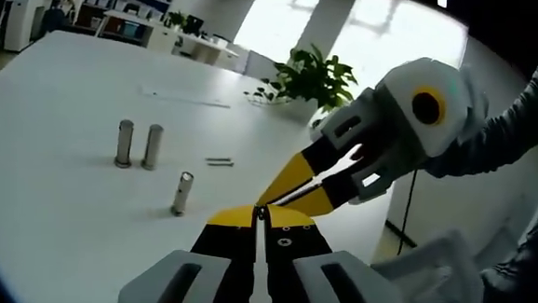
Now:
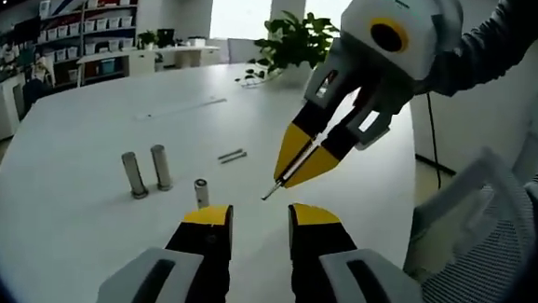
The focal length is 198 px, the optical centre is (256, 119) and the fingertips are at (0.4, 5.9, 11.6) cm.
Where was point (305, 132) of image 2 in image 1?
[311, 167]
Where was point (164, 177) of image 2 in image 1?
[151, 157]
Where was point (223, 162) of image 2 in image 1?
[210, 164]
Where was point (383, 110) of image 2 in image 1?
[386, 172]
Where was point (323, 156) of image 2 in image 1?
[320, 197]
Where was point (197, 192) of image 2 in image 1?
[181, 183]
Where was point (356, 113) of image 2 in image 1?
[364, 166]
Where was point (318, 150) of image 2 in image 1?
[318, 190]
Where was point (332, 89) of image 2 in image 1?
[350, 134]
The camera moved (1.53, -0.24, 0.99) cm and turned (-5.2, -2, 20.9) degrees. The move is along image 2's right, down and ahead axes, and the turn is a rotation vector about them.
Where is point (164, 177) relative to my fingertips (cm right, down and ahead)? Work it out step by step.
In image 1: (151, 157)
Lens distortion: too large to triangulate
Depth by eye ≈ 24.1 cm
Right of the camera ≈ -12.7 cm
Down from the camera ≈ 8.0 cm
From the fingertips = (right, down, depth) - fingertips = (-12.7, 8.0, 24.1) - (0.4, 5.9, 11.6) = (-13.1, 2.1, 12.5) cm
Between the fingers? no
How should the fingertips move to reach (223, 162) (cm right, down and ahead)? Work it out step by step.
In image 1: (210, 164)
Lens distortion: too large to triangulate
Depth by eye ≈ 32.6 cm
Right of the camera ≈ -5.6 cm
Down from the camera ≈ 7.4 cm
From the fingertips = (right, down, depth) - fingertips = (-5.6, 7.4, 32.6) - (0.4, 5.9, 11.6) = (-6.0, 1.5, 21.0) cm
Between the fingers? no
